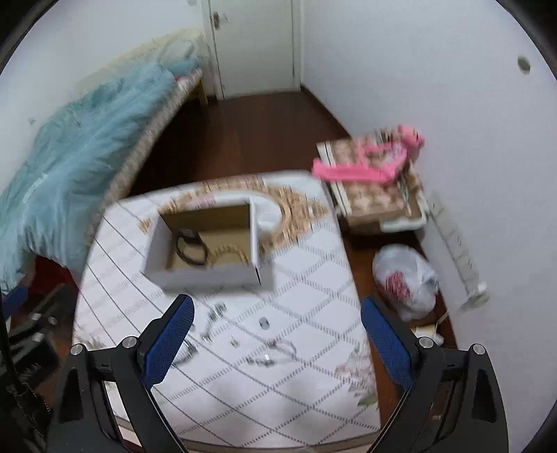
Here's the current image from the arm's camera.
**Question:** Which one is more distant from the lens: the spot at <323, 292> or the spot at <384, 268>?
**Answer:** the spot at <384, 268>

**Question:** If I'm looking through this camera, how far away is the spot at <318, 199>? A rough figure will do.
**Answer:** around 43 centimetres

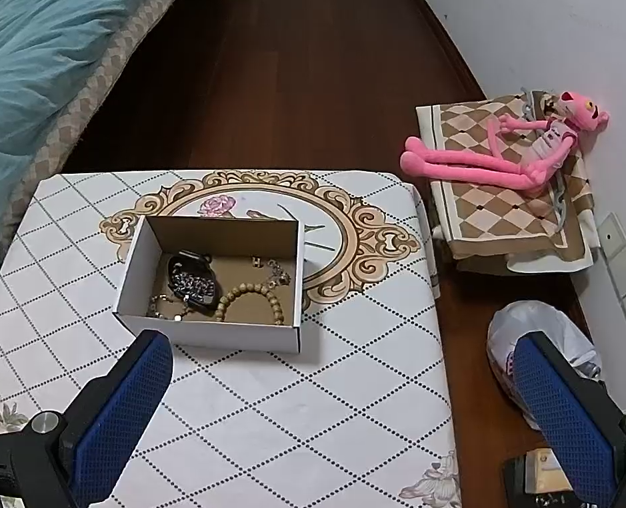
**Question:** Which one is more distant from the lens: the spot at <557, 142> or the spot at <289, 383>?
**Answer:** the spot at <557, 142>

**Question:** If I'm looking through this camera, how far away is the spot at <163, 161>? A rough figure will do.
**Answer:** around 118 centimetres

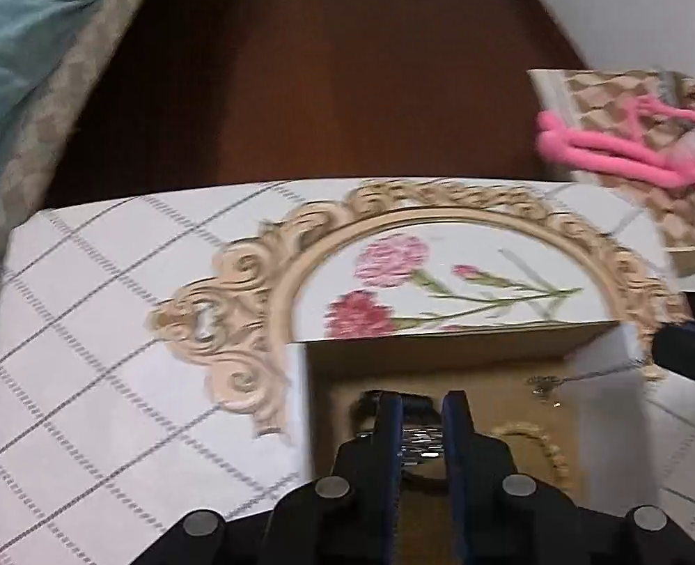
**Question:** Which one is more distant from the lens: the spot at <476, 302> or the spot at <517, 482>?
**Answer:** the spot at <476, 302>

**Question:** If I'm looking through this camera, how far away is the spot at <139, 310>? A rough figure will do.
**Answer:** around 26 centimetres

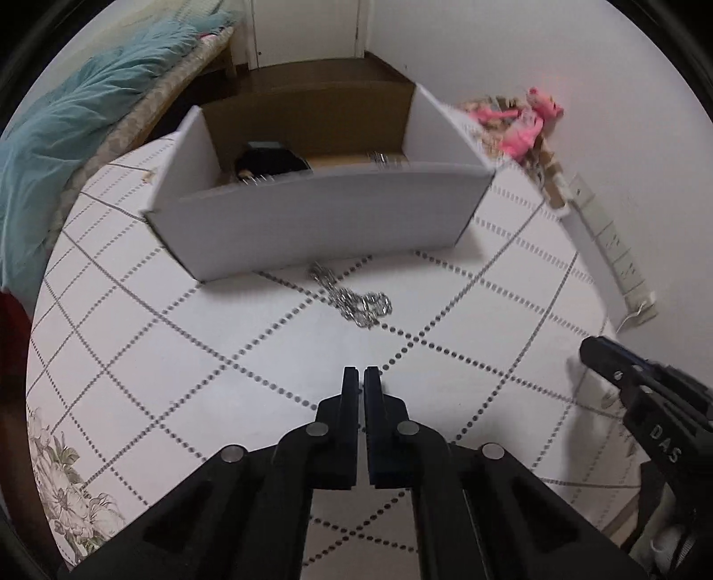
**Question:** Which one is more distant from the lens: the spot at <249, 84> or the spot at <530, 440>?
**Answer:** the spot at <249, 84>

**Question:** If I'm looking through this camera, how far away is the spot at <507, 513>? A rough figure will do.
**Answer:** around 4 centimetres

